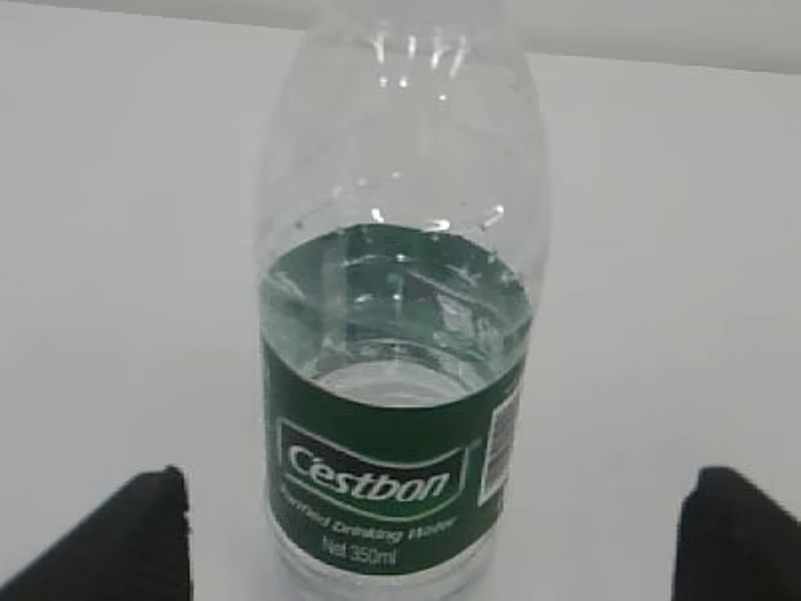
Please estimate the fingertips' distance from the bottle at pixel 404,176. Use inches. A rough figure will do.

3

